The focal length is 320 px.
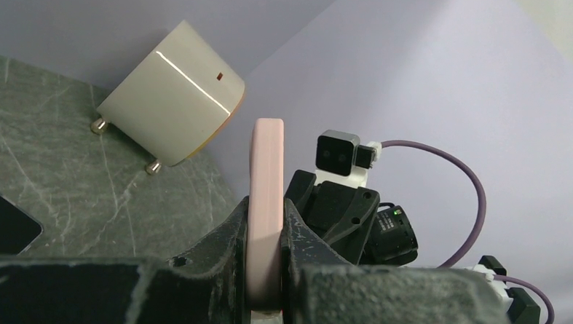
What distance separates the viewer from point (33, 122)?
0.473 metres

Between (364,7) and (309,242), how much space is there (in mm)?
924

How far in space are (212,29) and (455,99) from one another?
2.017 feet

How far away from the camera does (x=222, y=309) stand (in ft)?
0.209

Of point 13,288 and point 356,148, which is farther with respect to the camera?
point 356,148

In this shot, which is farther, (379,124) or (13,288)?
(379,124)

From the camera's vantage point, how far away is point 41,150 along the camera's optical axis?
0.454m

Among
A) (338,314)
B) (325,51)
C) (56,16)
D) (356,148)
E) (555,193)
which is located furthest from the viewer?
(325,51)

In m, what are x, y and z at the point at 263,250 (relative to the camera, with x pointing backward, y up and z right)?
(-0.105, -0.030, -0.008)

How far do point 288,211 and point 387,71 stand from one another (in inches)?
31.84

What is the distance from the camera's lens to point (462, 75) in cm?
78.6

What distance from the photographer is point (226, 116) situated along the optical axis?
575 millimetres

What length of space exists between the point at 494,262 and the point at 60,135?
2.301 ft

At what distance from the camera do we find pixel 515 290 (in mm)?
418

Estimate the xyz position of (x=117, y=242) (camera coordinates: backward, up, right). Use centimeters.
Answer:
(-46.8, -12.1, -25.6)

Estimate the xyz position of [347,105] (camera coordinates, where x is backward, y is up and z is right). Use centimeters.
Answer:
(-86.4, 15.5, 16.7)

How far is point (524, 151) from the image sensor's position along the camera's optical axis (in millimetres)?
739

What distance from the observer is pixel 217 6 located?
679 millimetres

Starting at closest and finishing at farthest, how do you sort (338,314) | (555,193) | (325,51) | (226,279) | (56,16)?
(338,314)
(226,279)
(56,16)
(555,193)
(325,51)

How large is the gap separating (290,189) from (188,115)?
318 mm

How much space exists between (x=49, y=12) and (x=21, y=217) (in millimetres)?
339

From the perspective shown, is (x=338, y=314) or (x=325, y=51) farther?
(x=325, y=51)

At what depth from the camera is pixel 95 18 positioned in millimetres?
546
